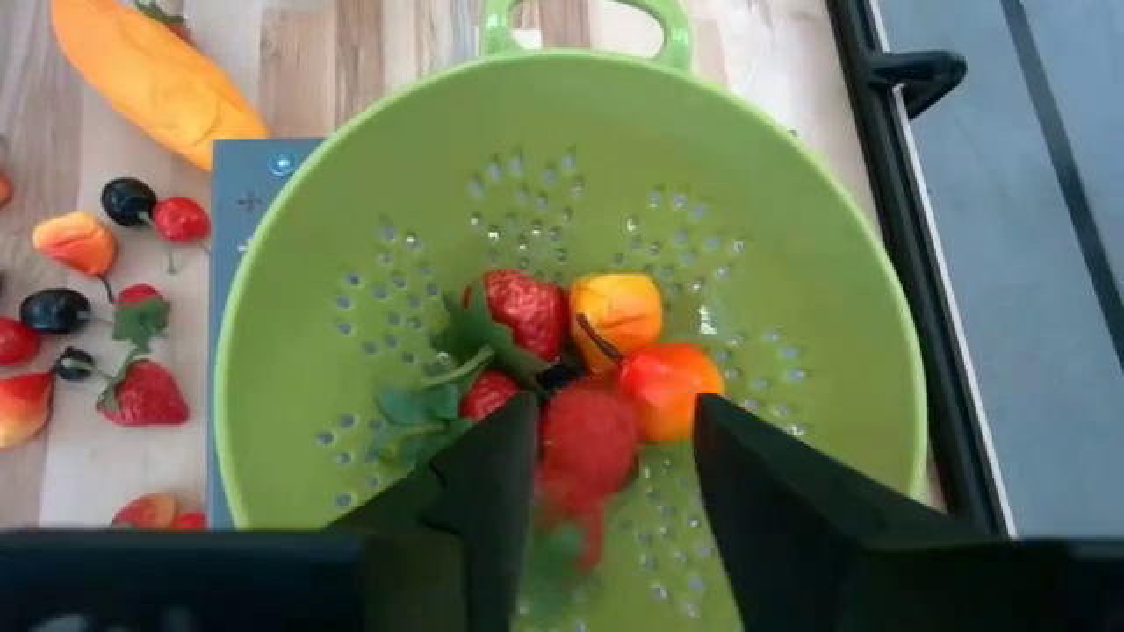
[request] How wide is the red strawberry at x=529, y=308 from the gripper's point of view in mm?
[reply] 16 millimeters
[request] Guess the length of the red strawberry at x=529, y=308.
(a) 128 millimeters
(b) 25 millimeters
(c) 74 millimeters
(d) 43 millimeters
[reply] (b) 25 millimeters
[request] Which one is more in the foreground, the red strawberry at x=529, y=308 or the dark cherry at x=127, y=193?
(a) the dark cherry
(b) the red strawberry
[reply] (b) the red strawberry
